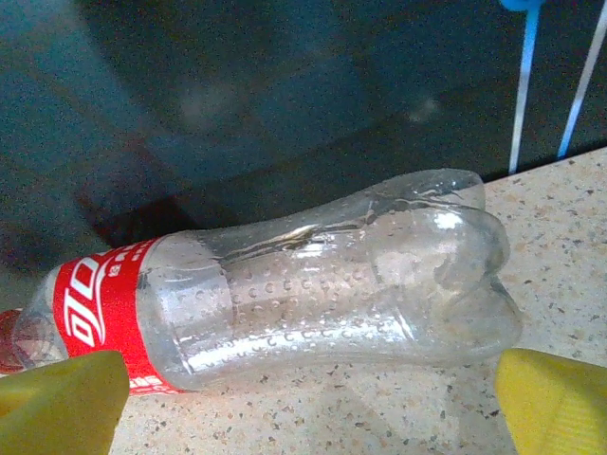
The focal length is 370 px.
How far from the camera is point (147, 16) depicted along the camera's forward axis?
83mm

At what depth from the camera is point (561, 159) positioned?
15.2cm

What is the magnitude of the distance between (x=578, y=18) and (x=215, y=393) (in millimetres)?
187

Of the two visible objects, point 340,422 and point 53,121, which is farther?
point 340,422

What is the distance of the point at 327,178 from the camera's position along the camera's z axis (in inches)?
5.70

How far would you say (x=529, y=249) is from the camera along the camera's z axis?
0.462 feet

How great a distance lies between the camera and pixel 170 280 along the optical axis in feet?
0.424

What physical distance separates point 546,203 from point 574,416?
100mm

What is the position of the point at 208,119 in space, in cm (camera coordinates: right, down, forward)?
(-2.9, -3.4, 11.1)

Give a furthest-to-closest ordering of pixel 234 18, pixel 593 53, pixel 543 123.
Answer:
1. pixel 543 123
2. pixel 593 53
3. pixel 234 18

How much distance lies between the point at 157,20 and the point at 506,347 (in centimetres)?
12.7

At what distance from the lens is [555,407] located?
7.3 cm

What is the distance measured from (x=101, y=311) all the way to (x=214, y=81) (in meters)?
0.092

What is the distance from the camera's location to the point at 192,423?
0.554ft

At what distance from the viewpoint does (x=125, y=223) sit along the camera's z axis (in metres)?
0.156

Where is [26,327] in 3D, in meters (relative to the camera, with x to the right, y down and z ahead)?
(-0.120, 0.042, 0.158)

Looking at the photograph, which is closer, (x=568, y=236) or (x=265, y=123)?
(x=265, y=123)
